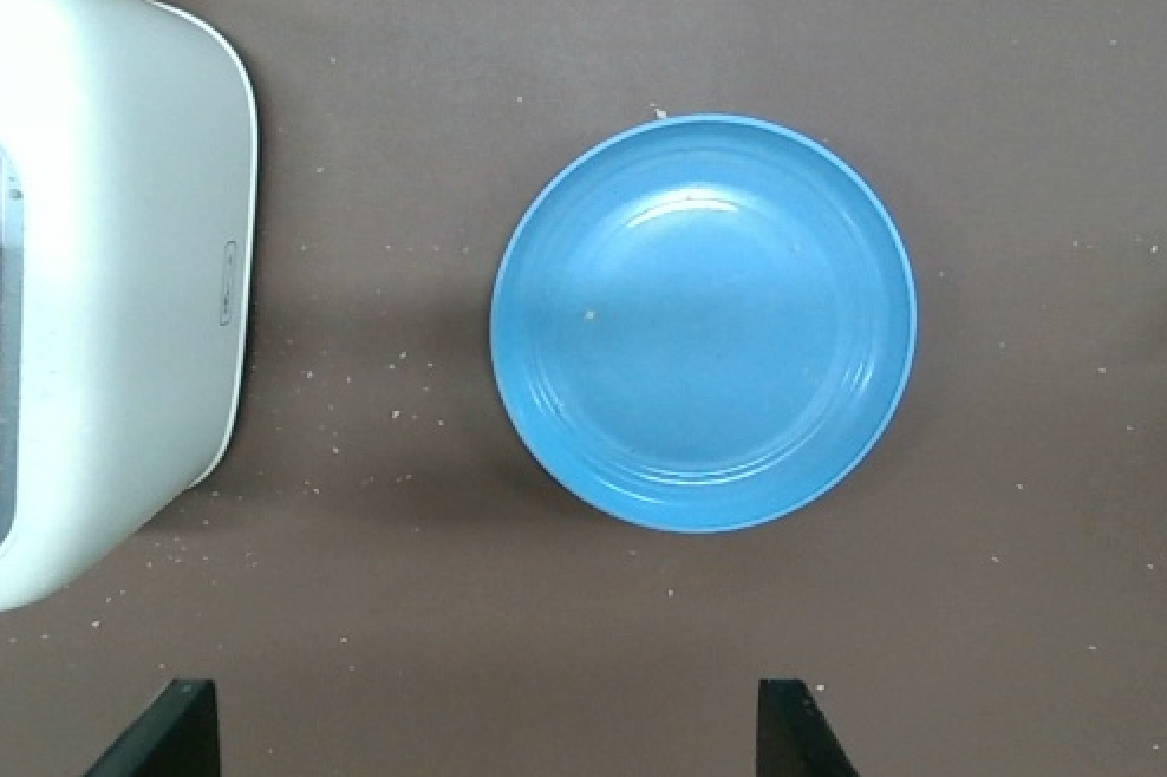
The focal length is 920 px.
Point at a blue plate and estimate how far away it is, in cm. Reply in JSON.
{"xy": [707, 320], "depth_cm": 44.4}
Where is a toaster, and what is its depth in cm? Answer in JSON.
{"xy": [46, 128], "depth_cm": 27.5}
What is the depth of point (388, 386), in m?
0.46
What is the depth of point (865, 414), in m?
0.44
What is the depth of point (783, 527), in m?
0.47
